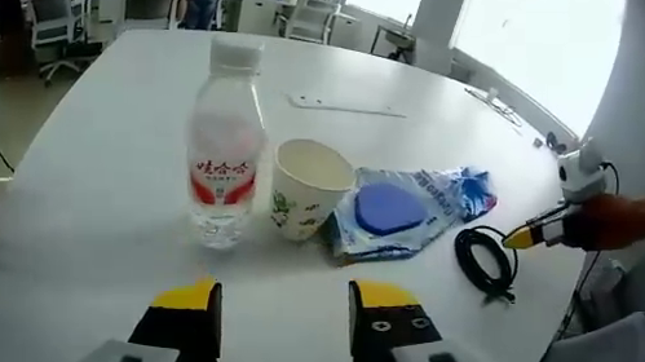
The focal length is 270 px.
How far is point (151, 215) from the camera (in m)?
0.24
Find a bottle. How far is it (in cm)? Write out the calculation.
Position in the image: (228, 137)
Endpoints: (188, 143), (264, 143)
Span in pixels = 264 - 188 = 76 px
Actual span ~ 4.8 cm
Depth = focal length * actual span / span in pixels = 270 * 4.8 / 76 = 17.1 cm
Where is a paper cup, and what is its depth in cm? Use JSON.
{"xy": [305, 186], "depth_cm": 20.9}
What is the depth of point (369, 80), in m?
0.78
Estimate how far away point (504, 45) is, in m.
1.85
